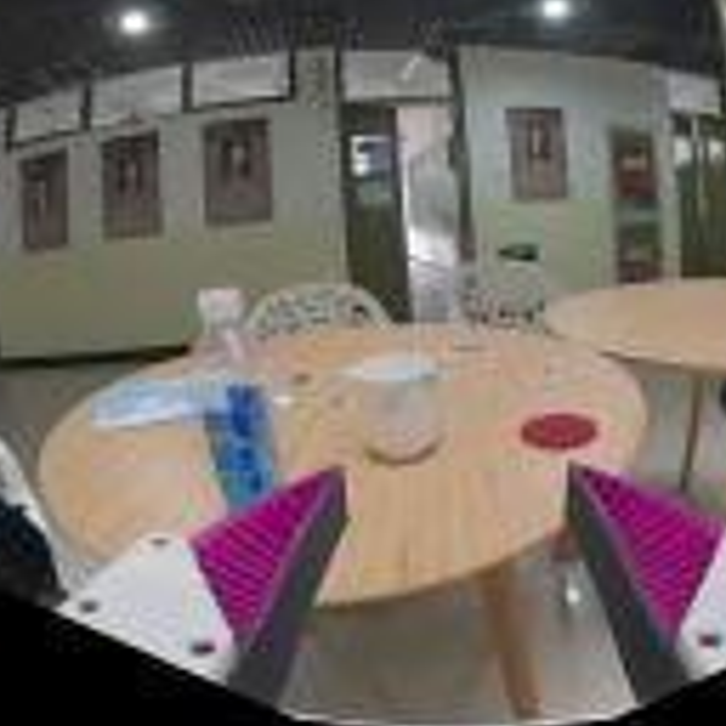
The distance between the lens and the plastic bottle at (229,382) is 0.3 m.
The 3D distance between the round wooden table at (388,484) and the plastic bottle at (229,382) comes to 0.2 m.
The camera is separated from the white cup at (399,411) by 0.5 m.
Of pixel (570,246) and the red coaster at (558,433), the one in front from the camera's view is the red coaster at (558,433).
The camera depth at the round wooden table at (388,484) is 0.5 m.
Comparing how far pixel (694,212) and pixel (138,144) are from the camera, the farther is pixel (694,212).
